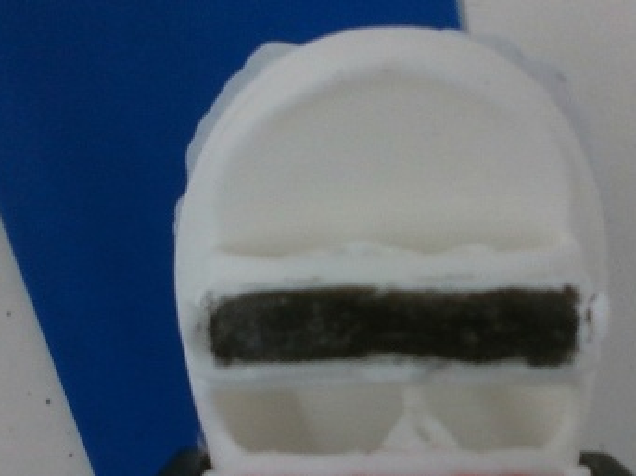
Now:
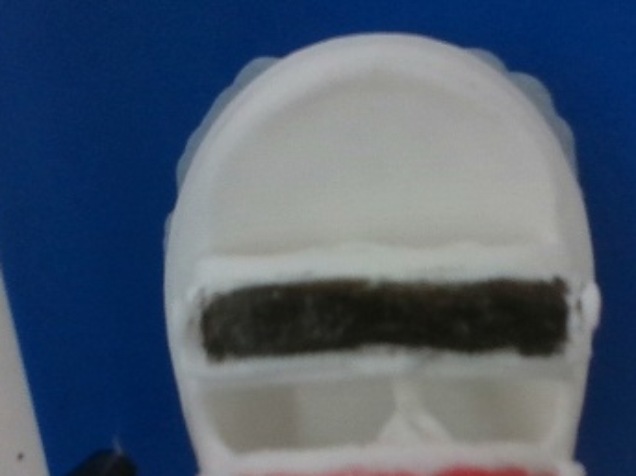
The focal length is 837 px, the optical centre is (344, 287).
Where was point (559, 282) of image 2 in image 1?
moved
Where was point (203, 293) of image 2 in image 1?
moved
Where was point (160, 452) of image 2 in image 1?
[156, 387]
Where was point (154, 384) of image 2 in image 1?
[144, 337]
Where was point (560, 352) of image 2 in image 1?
moved
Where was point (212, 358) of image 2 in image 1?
moved
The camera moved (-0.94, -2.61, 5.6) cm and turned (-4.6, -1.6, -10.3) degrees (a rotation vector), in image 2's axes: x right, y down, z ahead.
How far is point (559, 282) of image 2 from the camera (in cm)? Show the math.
In image 1: it moved, so can't triangulate
Depth ≈ 9.5 cm
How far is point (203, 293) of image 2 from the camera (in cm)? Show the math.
In image 1: it moved, so can't triangulate
Depth ≈ 9.6 cm
